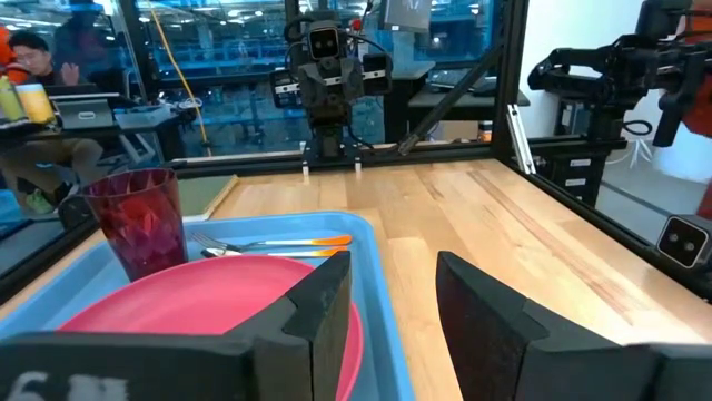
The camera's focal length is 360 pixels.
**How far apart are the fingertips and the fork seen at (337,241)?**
about 14.2 inches

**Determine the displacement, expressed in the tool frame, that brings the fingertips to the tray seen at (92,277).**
left: 12.5 inches, down: 6.5 inches, forward: 10.2 inches

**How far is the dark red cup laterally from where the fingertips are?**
left: 9.6 inches

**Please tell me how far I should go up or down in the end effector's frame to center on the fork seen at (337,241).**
down: 5.9 inches

